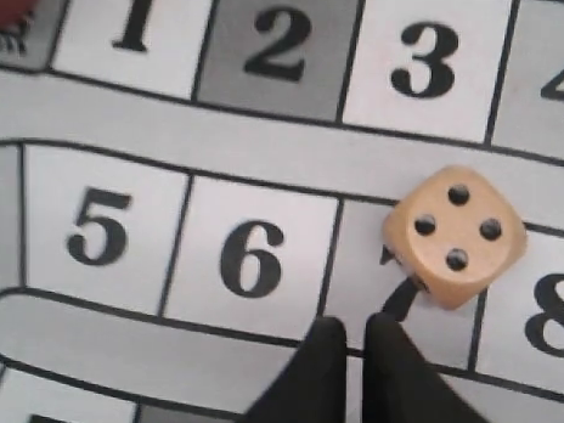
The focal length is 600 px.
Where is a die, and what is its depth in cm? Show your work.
Pixel: (453, 232)
Endpoints: (409, 273), (500, 194)
Span in the image = √((500 - 409)² + (273 - 194)²) = 121 px
Actual span ≈ 3.0 cm
Depth = focal length × actual span / span in the image = 600 × 3.0 / 121 = 14.9 cm
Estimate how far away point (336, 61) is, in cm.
18.6
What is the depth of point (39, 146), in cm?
18.9
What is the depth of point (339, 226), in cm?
18.0
